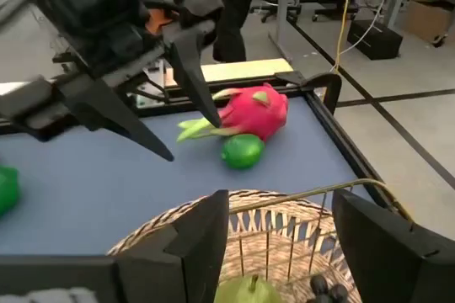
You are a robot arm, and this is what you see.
Moving the gripper 200 millimetres ahead, are its fingertips carried past the pink dragon fruit located at (253, 111)? Reply YES or NO.
=> NO
Is the end effector's horizontal position to the right of the lime? Reply YES or NO.
=> YES
How should the gripper move laterally to line up with the pink dragon fruit located at (253, 111): to the right or to the left?
=> left
